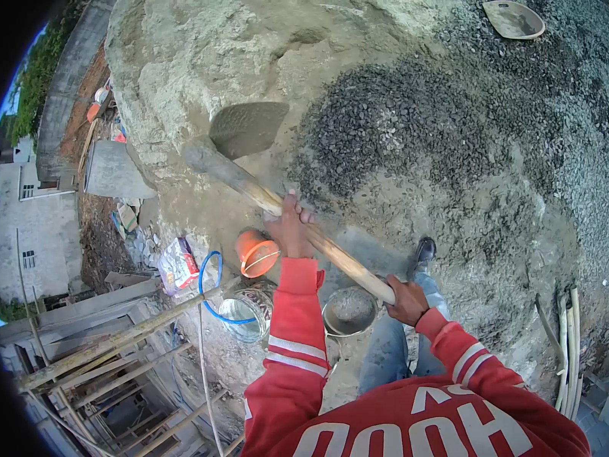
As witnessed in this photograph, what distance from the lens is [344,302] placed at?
4.260 feet

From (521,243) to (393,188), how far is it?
89.8cm

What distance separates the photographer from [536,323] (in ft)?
2.911

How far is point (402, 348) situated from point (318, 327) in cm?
49.3

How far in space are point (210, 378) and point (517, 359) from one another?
3.655 m

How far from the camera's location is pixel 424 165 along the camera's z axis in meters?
1.076

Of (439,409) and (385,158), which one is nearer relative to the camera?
(439,409)

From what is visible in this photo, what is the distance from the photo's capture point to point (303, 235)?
1.294ft

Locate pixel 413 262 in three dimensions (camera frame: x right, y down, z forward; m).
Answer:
(0.603, 0.193, 1.199)

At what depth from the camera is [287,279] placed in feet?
1.233

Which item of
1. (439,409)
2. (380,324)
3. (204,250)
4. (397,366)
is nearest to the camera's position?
(439,409)

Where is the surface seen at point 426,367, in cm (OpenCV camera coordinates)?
(31.5, 37.9, 48.5)

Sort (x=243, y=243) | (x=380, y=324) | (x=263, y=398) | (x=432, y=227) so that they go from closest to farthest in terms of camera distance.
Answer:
(x=263, y=398) → (x=380, y=324) → (x=432, y=227) → (x=243, y=243)

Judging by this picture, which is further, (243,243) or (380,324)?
(243,243)

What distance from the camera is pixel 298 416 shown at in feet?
0.861

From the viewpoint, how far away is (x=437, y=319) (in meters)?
0.421

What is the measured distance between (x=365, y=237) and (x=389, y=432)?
1.155 meters

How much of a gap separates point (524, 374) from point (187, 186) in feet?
11.031

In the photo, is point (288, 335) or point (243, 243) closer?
point (288, 335)

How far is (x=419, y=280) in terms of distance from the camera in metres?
1.002

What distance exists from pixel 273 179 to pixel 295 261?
3.888ft

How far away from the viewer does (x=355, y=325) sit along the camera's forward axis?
1.232 metres

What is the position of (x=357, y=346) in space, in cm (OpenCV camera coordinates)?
(33.6, 79.7, 141.0)
